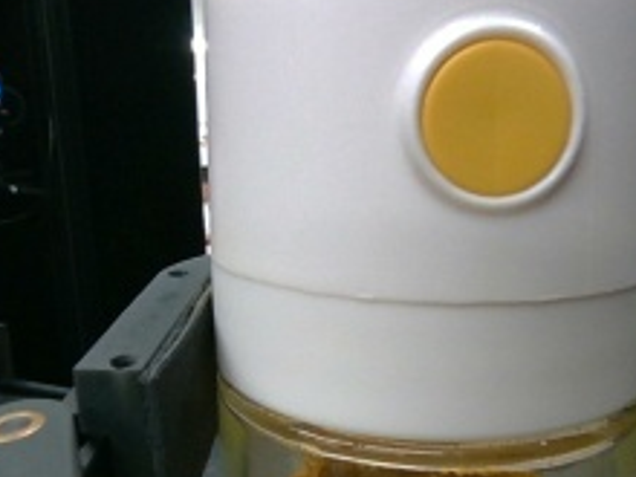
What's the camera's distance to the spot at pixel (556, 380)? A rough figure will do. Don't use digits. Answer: Seven centimetres.
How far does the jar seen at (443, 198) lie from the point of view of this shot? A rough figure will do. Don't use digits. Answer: Six centimetres.
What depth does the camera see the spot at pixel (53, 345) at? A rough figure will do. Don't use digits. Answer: One hundred thirty-nine centimetres.
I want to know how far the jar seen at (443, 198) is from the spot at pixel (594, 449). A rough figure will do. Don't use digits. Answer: Four centimetres.
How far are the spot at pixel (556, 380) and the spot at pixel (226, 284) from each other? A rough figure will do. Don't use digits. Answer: Four centimetres.
